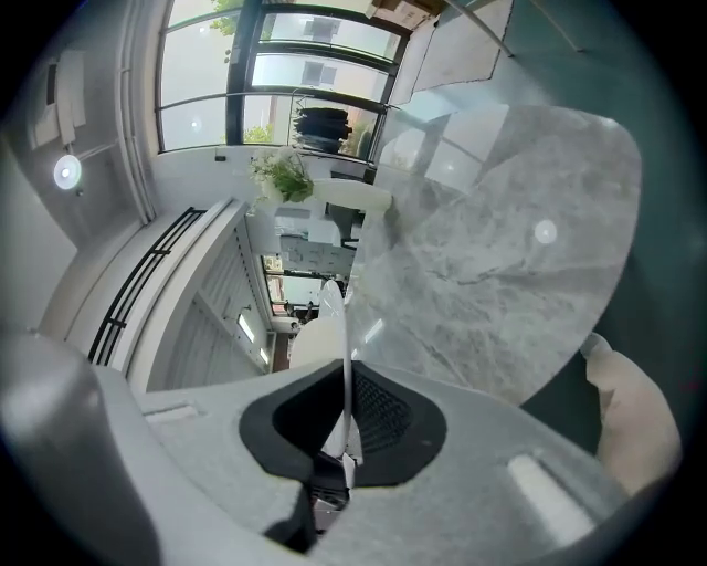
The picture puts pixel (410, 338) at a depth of 0.3 m.
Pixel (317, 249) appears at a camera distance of 3.3 m.
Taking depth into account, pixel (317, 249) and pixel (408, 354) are 3.3 m apart.
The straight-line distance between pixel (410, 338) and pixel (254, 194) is 3.5 m.
